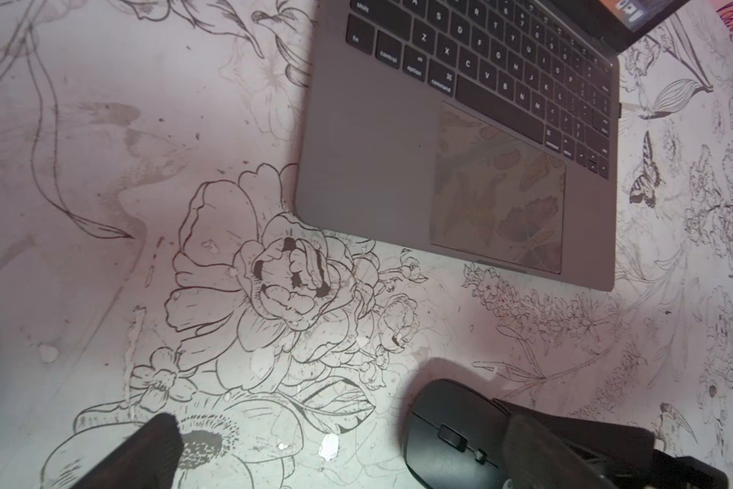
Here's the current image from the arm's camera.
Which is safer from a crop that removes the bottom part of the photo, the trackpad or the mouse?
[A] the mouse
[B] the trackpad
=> B
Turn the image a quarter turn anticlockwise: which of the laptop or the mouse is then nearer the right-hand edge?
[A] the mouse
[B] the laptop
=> A
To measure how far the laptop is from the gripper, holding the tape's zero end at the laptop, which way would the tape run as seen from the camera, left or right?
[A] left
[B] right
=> A
